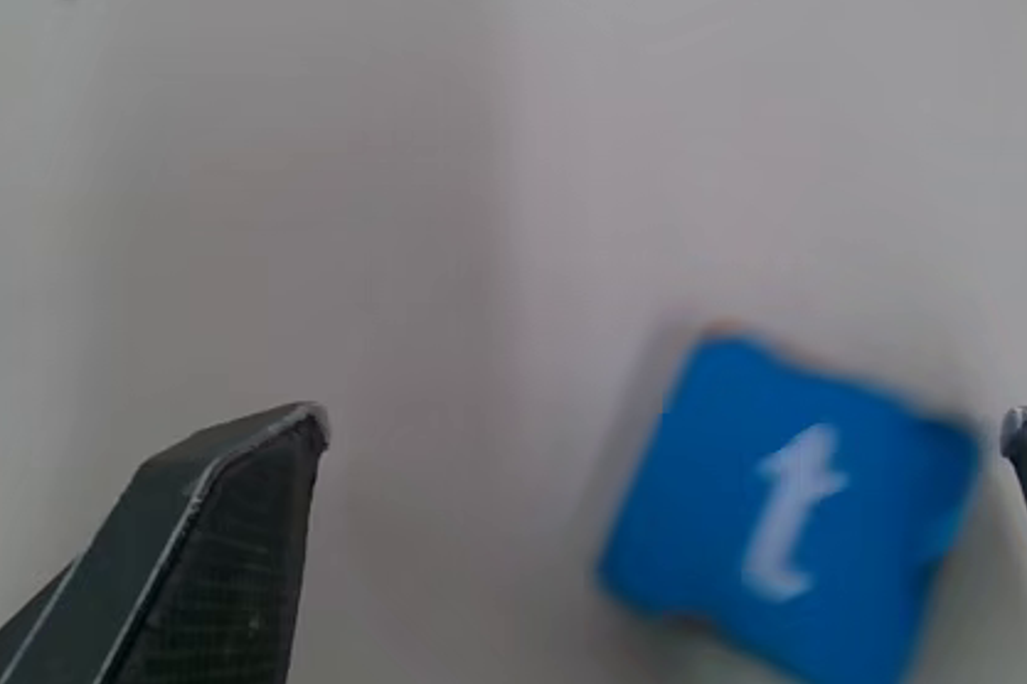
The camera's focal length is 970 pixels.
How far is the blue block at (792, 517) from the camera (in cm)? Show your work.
True size ≈ 3.4 cm
Endpoints: (647, 455), (932, 577)
Size in the image = sqrt((932 - 647)^2 + (577 - 455)^2) = 310 px
Distance from the camera = focal length * true size / size in the image = 970 * 3.4 / 310 = 10.6 cm
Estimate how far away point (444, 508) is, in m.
0.112
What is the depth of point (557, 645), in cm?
10.7
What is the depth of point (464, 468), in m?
0.114
